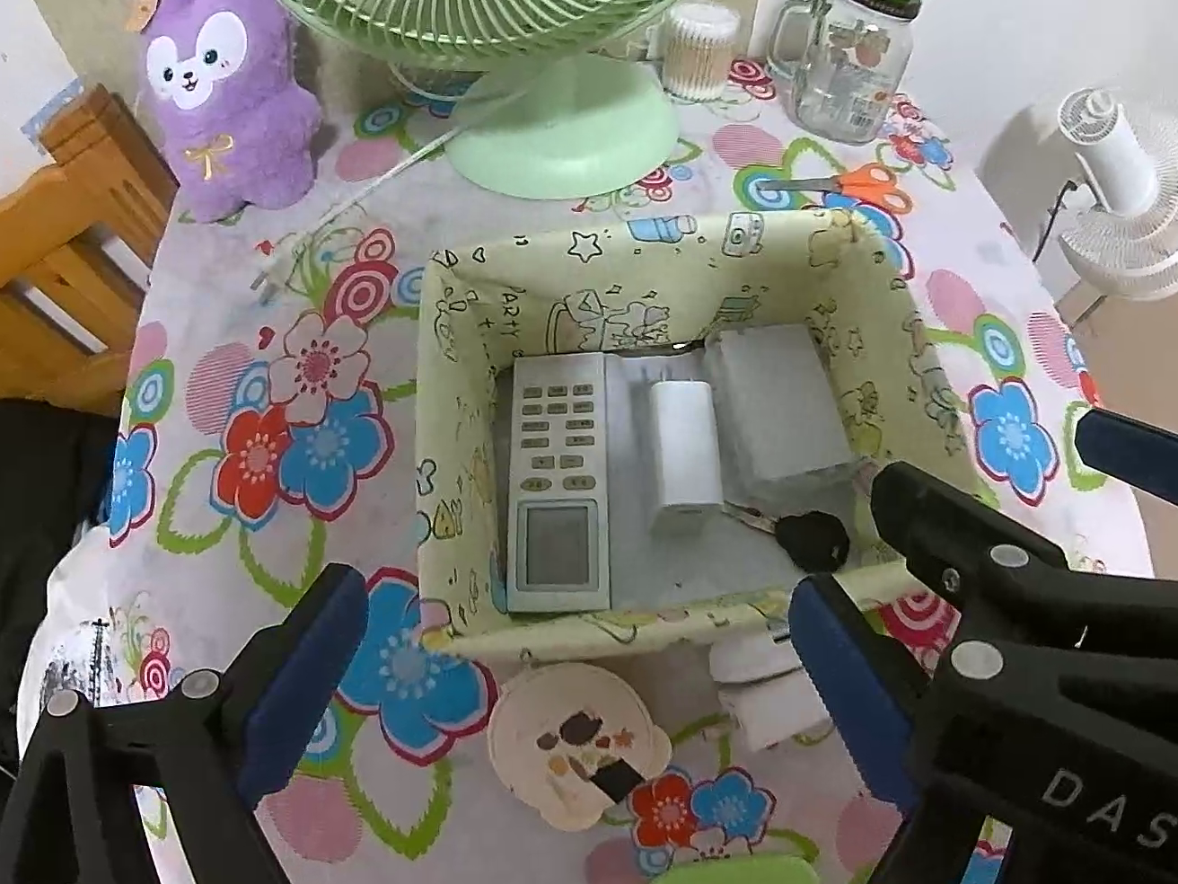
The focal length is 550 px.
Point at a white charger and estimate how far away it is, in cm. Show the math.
Pixel: (688, 455)
Opposite edges: (651, 449), (718, 442)
Size in the image = sqrt((718 - 651)^2 + (449 - 442)^2) = 67 px
True size ≈ 2.8 cm
Distance from the camera = focal length * true size / size in the image = 550 * 2.8 / 67 = 23.0 cm
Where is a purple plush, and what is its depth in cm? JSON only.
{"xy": [226, 77], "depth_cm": 26.0}
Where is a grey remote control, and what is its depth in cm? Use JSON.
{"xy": [562, 474], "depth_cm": 24.1}
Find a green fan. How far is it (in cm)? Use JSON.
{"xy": [562, 128], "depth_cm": 34.1}
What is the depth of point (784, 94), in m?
0.374
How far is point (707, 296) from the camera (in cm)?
24.0
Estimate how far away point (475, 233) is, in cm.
33.5
